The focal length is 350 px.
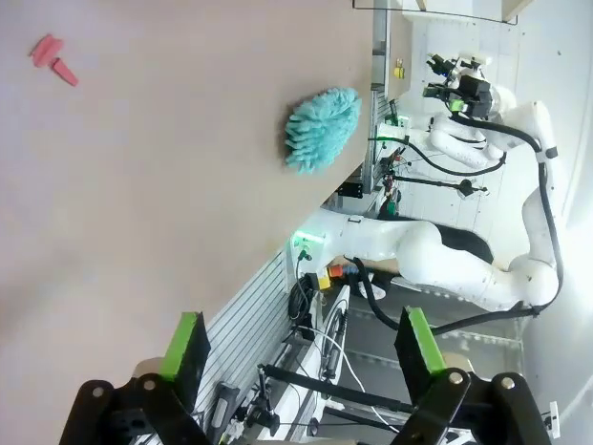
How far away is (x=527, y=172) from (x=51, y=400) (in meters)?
3.325

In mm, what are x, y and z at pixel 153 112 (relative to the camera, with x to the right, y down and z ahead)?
(-132, -102, 291)

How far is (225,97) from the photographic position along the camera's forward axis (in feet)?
1.373

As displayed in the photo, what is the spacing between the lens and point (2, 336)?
0.156 m

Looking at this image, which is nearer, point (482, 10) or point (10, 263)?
point (10, 263)

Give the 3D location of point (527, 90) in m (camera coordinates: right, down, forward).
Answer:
(1.845, -1.060, 2.194)

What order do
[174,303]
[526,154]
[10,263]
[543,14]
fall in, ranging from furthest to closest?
[526,154] > [543,14] > [174,303] > [10,263]

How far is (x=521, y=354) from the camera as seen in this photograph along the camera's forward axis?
2.726 m

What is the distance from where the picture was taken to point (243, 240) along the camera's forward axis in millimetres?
516

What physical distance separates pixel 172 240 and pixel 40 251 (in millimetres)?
161

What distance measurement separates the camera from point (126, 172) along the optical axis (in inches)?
10.58

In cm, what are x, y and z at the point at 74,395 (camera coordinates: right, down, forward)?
(-17.7, 13.9, 21.3)

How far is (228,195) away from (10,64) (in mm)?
333

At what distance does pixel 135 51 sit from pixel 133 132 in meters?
0.072

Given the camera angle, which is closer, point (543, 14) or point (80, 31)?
point (80, 31)

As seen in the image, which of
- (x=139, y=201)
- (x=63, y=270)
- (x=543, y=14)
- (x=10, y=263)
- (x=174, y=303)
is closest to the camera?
(x=10, y=263)

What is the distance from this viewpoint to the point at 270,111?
1.852 ft

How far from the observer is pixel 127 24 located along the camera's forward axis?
0.234m

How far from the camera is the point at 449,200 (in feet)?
9.448

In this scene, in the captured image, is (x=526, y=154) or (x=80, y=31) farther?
(x=526, y=154)

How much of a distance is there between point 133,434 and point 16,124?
190 millimetres

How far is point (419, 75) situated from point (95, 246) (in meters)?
2.802

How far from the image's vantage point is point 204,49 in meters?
0.353
